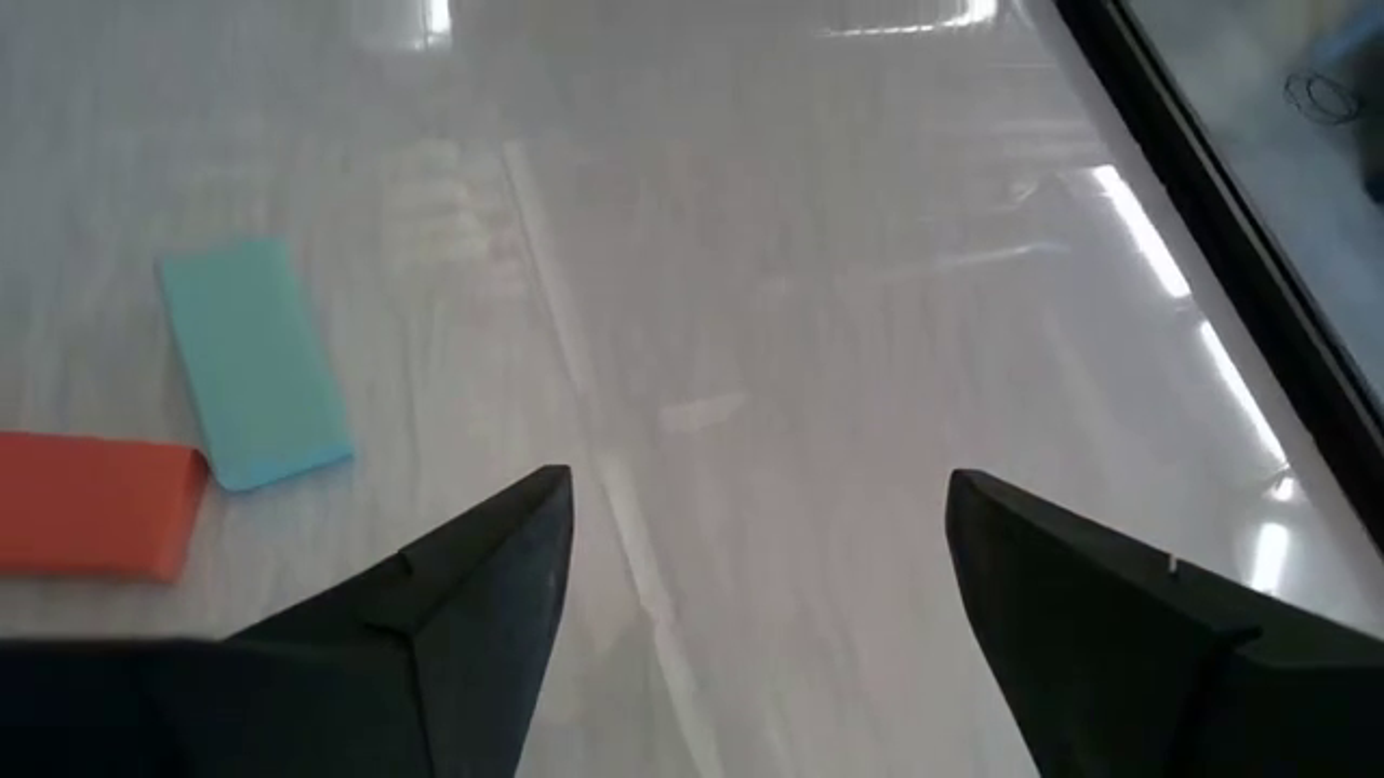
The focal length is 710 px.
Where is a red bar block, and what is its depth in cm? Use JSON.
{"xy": [98, 495], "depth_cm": 15.6}
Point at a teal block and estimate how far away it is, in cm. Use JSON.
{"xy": [267, 398], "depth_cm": 17.4}
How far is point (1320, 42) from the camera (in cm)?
248.0
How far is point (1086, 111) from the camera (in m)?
0.348
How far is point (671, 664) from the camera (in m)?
0.192
